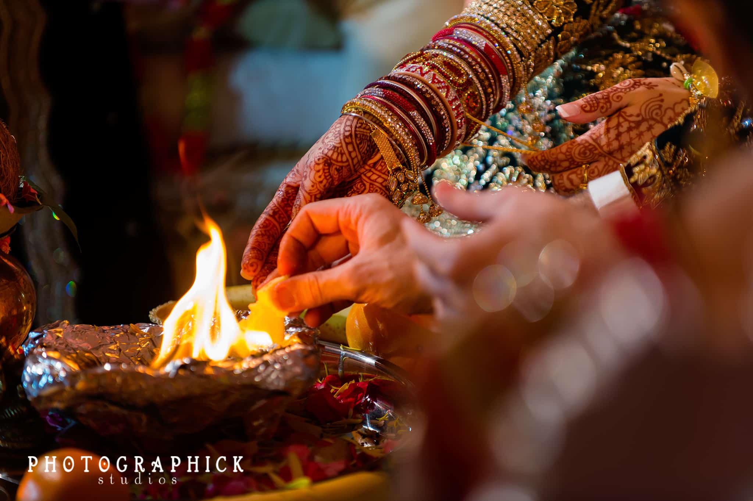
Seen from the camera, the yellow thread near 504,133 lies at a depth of 66.8 centimeters.
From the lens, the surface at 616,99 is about 61.1 centimeters away.
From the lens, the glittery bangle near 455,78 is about 63.5 centimeters away.
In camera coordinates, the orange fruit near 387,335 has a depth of 53.8 centimeters.
